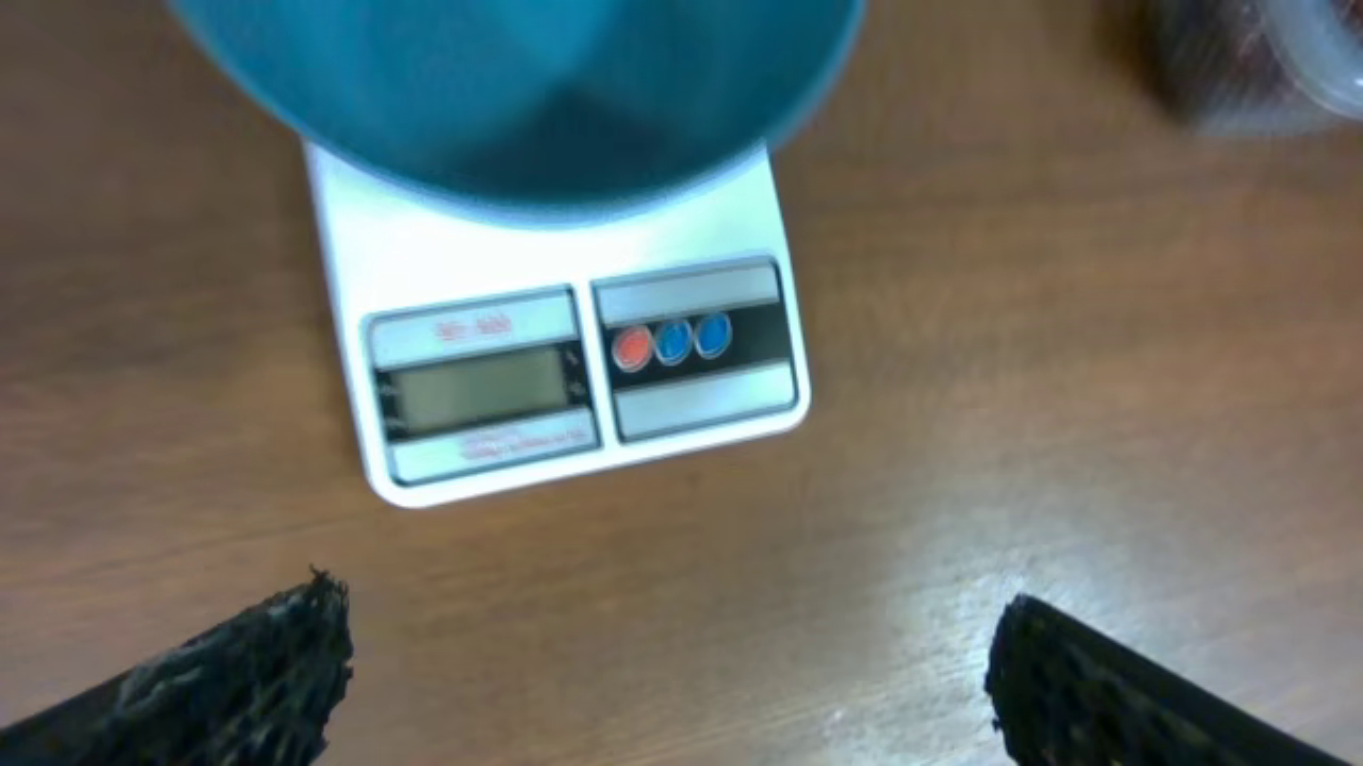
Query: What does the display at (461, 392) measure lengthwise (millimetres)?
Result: about 53 mm
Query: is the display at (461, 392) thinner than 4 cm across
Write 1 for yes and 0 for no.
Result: 1
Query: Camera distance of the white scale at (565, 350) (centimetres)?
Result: about 23.3 cm
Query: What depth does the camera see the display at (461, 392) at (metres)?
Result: about 0.225 m
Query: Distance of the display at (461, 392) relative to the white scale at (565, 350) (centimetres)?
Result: about 3.7 cm
